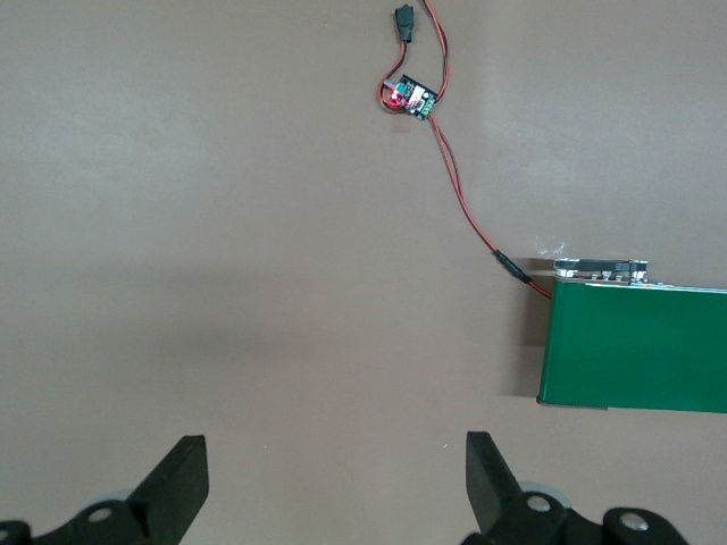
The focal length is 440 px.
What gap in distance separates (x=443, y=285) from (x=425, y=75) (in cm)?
26.0

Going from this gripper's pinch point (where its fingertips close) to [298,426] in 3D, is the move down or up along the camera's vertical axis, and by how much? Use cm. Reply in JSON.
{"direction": "down", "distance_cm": 14.4}

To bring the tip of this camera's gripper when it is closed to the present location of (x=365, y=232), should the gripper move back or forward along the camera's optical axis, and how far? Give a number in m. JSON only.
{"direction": "forward", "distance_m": 0.398}

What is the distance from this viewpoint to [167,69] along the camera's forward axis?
53.1 cm

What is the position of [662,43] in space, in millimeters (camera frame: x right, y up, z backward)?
(354, 280, -523)

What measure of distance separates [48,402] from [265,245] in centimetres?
37.9

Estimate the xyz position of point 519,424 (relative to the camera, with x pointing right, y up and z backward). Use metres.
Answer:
(0.211, -0.203, -0.605)

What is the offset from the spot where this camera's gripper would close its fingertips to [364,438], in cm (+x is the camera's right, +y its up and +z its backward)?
(0.6, -16.2, -44.6)

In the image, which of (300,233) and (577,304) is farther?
(300,233)

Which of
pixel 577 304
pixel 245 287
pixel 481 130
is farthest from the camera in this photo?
pixel 245 287

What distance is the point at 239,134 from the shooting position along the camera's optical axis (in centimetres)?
54.3

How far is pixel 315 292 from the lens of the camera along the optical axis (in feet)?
1.89

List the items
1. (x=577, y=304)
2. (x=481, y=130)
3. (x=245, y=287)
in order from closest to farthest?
1. (x=577, y=304)
2. (x=481, y=130)
3. (x=245, y=287)

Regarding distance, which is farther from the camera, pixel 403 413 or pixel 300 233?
pixel 403 413

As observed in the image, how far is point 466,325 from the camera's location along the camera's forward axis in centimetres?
58.2

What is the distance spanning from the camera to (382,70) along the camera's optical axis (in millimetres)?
529

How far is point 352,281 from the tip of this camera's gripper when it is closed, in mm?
413

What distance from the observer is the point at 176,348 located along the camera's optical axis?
0.59 m

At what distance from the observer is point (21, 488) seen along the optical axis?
2.051 feet

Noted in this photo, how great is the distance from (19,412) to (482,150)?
2.351 feet

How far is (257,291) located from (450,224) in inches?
10.41

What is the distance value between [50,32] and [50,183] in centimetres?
17.9

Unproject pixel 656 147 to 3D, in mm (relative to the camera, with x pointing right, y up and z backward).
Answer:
(360, 162, -543)

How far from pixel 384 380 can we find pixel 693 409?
1.227 ft

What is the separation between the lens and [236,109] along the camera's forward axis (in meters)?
0.54

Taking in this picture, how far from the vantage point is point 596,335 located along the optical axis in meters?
0.51

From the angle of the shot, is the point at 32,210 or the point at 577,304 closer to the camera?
the point at 577,304
